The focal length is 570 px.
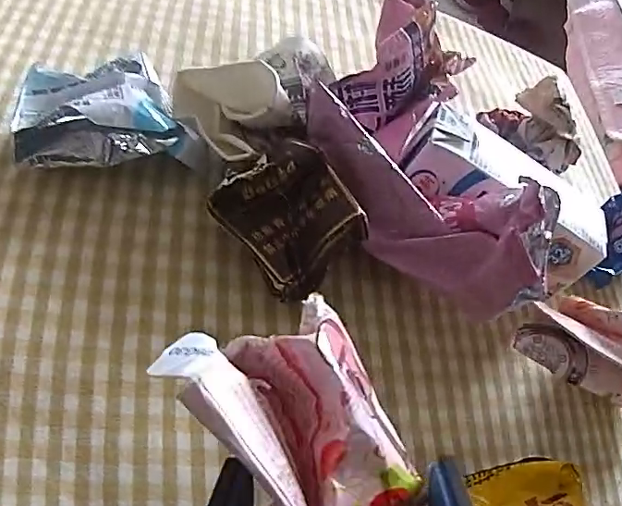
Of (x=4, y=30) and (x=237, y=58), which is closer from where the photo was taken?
(x=4, y=30)

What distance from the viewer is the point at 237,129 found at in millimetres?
242

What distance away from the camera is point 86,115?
0.199 m

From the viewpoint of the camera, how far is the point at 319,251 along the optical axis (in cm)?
22.4

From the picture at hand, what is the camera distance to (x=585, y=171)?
40.5 cm

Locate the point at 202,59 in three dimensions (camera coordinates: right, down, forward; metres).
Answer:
(-0.060, -0.108, 0.299)

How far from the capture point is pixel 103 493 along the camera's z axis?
0.549ft

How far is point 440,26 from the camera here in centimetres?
43.4

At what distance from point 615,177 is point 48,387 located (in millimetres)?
486

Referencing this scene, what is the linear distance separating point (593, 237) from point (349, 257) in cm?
12.6

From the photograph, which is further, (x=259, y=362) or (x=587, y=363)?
(x=587, y=363)

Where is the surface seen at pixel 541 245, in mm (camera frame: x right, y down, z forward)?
(95, -5, 223)

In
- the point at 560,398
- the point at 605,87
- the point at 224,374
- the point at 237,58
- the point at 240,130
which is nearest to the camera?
the point at 224,374

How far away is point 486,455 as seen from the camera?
0.763ft

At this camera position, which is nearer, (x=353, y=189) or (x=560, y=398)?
(x=353, y=189)

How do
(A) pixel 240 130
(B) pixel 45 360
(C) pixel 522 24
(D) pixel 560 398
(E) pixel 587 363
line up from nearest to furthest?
(B) pixel 45 360 → (E) pixel 587 363 → (A) pixel 240 130 → (D) pixel 560 398 → (C) pixel 522 24

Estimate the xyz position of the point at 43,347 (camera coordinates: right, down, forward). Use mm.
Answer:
(-96, 31, 186)

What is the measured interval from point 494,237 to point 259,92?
0.115 m

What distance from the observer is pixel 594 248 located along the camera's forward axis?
260mm

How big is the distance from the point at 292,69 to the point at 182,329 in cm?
13.5

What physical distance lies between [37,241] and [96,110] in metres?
0.056

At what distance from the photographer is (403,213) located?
0.239m
